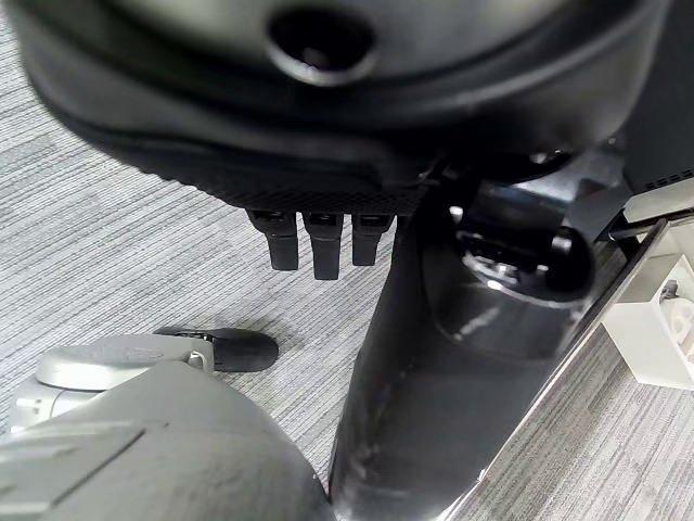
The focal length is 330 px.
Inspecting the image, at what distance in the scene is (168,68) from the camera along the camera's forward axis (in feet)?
0.156

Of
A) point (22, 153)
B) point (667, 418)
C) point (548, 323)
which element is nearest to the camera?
point (548, 323)

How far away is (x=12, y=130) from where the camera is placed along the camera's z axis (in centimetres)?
50.0

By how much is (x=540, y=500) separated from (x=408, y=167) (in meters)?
0.983

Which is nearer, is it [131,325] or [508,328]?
[508,328]

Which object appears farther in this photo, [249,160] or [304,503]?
[304,503]

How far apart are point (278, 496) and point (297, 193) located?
87mm

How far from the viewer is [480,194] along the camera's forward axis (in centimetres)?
5.8

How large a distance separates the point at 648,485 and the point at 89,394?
4.263ft

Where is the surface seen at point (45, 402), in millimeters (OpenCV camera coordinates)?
(-235, 95, 238)

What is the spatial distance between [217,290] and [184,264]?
6.9cm

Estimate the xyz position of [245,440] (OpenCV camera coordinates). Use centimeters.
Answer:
(-4.1, 5.7, 11.3)

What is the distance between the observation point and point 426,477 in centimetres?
7.8

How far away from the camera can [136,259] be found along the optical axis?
1.784 feet

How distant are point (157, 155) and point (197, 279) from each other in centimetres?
57.2

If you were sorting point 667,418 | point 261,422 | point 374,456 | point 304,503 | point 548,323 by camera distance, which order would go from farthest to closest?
point 667,418
point 261,422
point 304,503
point 374,456
point 548,323

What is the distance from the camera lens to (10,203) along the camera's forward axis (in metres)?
0.490

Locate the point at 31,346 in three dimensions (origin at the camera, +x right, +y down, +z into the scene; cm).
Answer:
(-49.4, 10.9, 48.3)

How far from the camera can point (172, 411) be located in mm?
121

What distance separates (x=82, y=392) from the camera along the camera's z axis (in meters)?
0.245

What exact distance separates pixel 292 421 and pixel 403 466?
592mm

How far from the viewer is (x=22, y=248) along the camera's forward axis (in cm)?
49.1

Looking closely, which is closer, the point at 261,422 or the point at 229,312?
the point at 261,422
